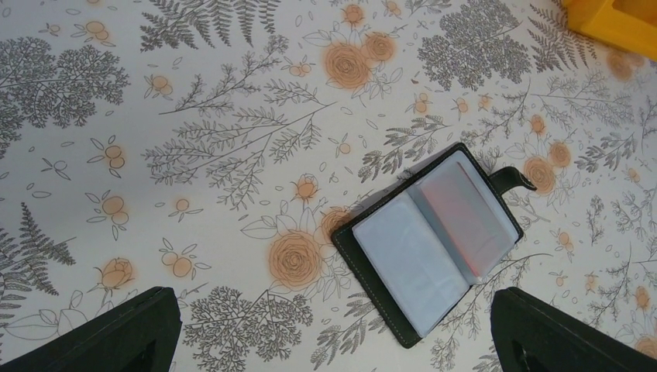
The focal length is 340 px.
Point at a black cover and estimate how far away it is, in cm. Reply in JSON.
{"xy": [507, 178], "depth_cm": 30.6}
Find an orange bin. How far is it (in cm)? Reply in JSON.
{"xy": [617, 21], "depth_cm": 36.2}
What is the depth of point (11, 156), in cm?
21.1
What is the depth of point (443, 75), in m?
0.326
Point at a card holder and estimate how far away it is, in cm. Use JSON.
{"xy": [409, 238], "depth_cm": 26.4}
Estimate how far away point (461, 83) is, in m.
0.331
